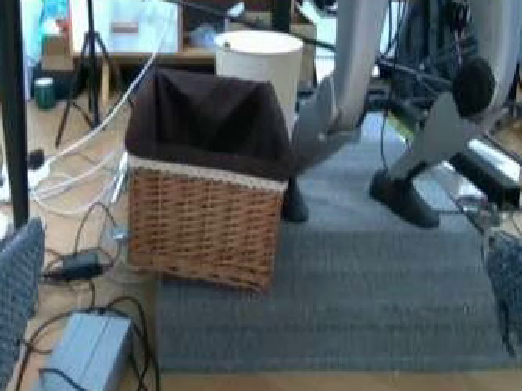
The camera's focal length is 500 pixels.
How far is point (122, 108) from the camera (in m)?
2.192
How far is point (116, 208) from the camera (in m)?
1.513
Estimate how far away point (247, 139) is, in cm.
130.7
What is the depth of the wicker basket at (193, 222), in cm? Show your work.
Physical span: about 28.2 cm
Edge pixels: (130, 212), (277, 236)
Span in the image = sqrt((277 - 130)^2 + (236 - 212)^2) = 149 px
Depth = focal length * physical span / span in the image = 500 * 28.2 / 149 = 94.6 cm
